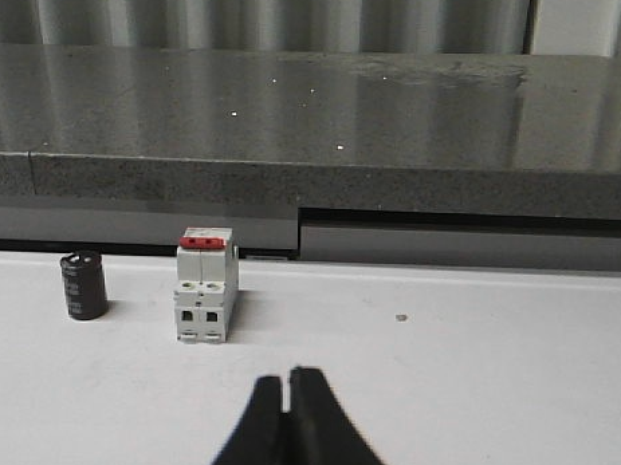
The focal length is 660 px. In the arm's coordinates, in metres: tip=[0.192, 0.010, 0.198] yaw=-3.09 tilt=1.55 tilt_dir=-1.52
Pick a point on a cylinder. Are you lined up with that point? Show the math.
Cylinder: at (79, 266)
Where the gripper would land if lowered vertically: below the picture
Error right in the picture ≈ -0.154 m
Error up in the picture ≈ 0.349 m
Picture right, in the arm's axes = (cos(yaw), sin(yaw)) = (cos(-3.09), sin(-3.09)) = (-0.999, -0.052)
Picture up, in the arm's axes = (-sin(yaw), cos(yaw)) = (0.052, -0.999)
Move = error right × picture right + error up × picture up = -0.154 × (-0.999, -0.052) + 0.349 × (0.052, -0.999) = (0.172, -0.341) m
Target = tip + move = (0.192, 0.010) + (0.172, -0.341) = (0.364, -0.331) m
Distance to move = √(0.172² + (-0.341)²) = 0.382 m
Lined up (within 0.02 m)? 0.382 ≥ 0.02, so no
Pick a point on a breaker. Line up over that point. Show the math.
Breaker: at (208, 255)
Where the gripper would land if lowered vertically: below the picture
Error right in the picture ≈ -0.057 m
Error up in the picture ≈ 0.331 m
Picture right, in the arm's axes = (cos(yaw), sin(yaw)) = (cos(-3.09), sin(-3.09)) = (-0.999, -0.052)
Picture up, in the arm's axes = (-sin(yaw), cos(yaw)) = (0.052, -0.999)
Move = error right × picture right + error up × picture up = -0.057 × (-0.999, -0.052) + 0.331 × (0.052, -0.999) = (0.074, -0.328) m
Target = tip + move = (0.192, 0.010) + (0.074, -0.328) = (0.266, -0.318) m
Distance to move = √(0.074² + (-0.328)²) = 0.336 m
Lined up before moving (within 0.02 m)? 0.336 ≥ 0.02, so no
